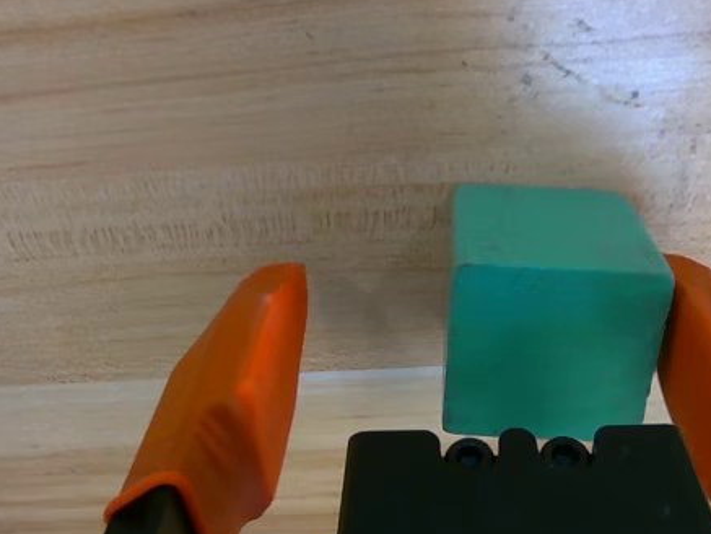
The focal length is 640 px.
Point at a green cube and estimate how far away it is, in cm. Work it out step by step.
Location: (563, 282)
Edges: (451, 307), (666, 318)
Apparent span = √((666 − 451)² + (318 − 307)²) = 215 px
Real span ≈ 3.9 cm
Distance = focal length × real span / apparent span = 640 × 3.9 / 215 = 11.6 cm
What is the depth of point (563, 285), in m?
0.11
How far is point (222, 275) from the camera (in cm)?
16.4
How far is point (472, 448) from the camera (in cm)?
8.4
